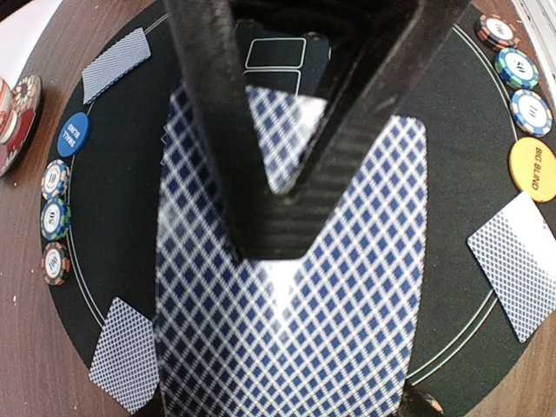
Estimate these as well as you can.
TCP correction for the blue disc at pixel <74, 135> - Left: 0.21 m, up: 0.07 m
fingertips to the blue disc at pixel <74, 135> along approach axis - 0.18 m
